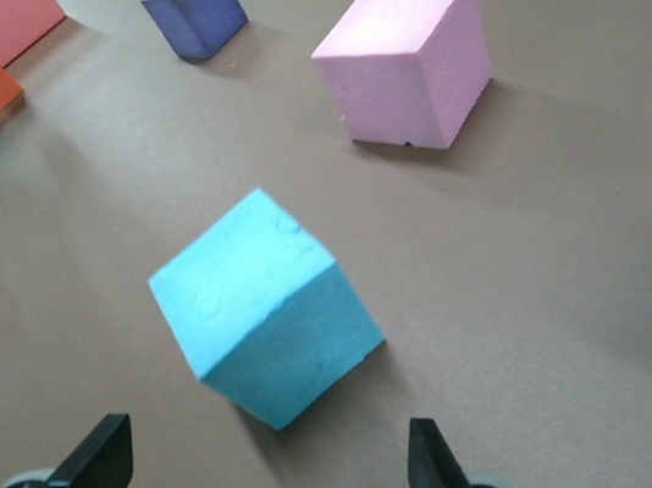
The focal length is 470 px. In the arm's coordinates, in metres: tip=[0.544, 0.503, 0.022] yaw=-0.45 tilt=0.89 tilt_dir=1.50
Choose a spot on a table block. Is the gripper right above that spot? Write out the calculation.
Table block: pixel (195, 9)
Where the gripper would land: (317, 456)
Gap right in the picture ≈ -0.084 m
Gap up in the picture ≈ 0.388 m
Picture right, in the arm's axes = (cos(yaw), sin(yaw)) = (cos(-0.45), sin(-0.45)) = (0.900, -0.435)
Picture up, in the arm's axes = (-sin(yaw), cos(yaw)) = (0.435, 0.900)
Move = gap right * picture right + gap up * picture up = -0.084 * (0.900, -0.435) + 0.388 * (0.435, 0.900) = (0.093, 0.386) m
Target = tip + move = (0.544, 0.503) + (0.093, 0.386) = (0.637, 0.889) m
Distance to move = sqrt(0.093^2 + 0.386^2) = 0.397 m
Lined up (within 0.02 m)? 0.397 >= 0.02, so no
